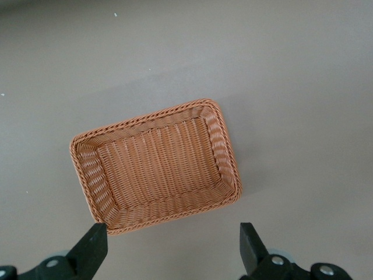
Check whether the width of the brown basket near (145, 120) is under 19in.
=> Yes.
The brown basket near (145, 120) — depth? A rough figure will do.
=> 49cm.
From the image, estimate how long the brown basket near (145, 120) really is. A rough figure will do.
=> 34cm.
